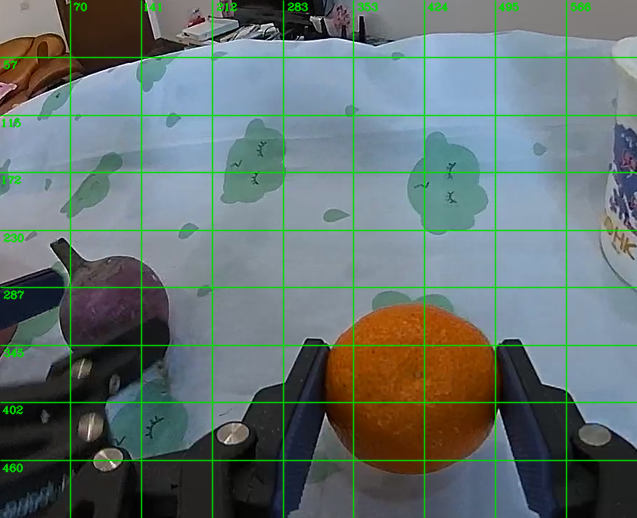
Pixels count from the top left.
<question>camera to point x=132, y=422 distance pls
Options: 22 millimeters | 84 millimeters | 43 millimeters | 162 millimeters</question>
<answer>162 millimeters</answer>
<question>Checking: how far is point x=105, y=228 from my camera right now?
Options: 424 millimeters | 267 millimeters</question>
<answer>267 millimeters</answer>
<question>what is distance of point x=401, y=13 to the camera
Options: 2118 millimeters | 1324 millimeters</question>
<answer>1324 millimeters</answer>
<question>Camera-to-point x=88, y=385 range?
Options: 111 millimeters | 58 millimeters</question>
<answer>111 millimeters</answer>
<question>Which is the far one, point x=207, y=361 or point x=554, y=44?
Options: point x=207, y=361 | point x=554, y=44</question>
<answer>point x=554, y=44</answer>
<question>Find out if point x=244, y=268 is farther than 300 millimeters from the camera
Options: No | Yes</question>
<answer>No</answer>
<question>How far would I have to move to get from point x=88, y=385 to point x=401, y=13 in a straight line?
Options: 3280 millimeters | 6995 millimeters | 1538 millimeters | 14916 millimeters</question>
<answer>1538 millimeters</answer>
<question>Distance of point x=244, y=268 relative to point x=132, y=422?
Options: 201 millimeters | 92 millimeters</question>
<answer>92 millimeters</answer>
